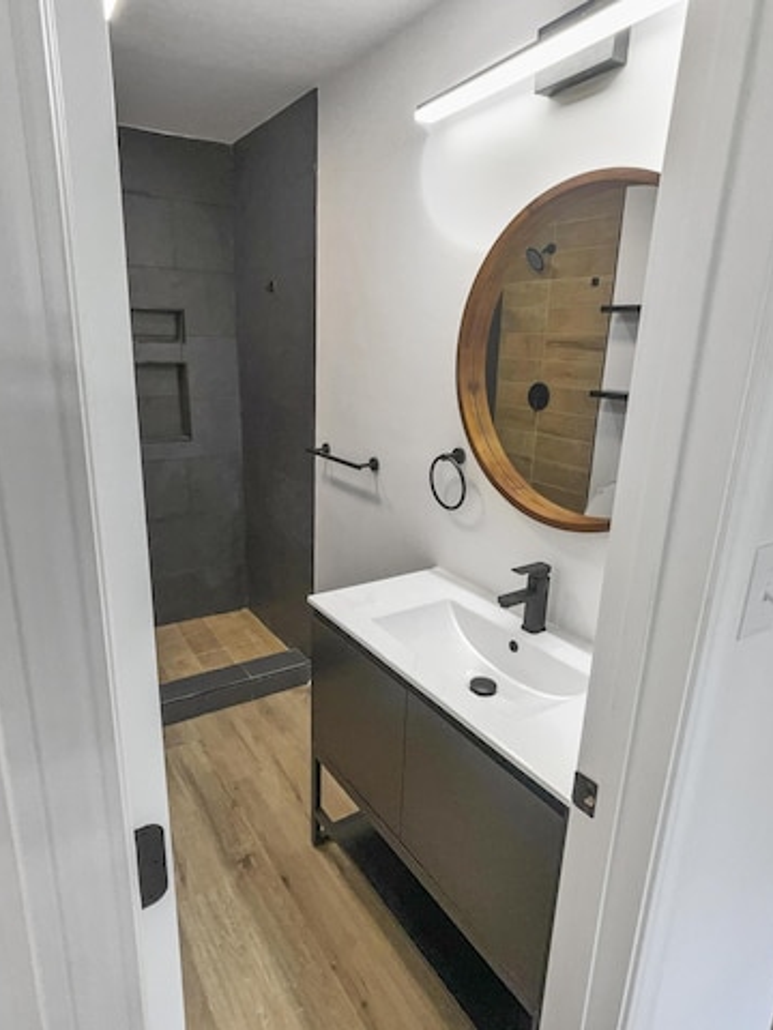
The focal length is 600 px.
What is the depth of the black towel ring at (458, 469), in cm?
177.1
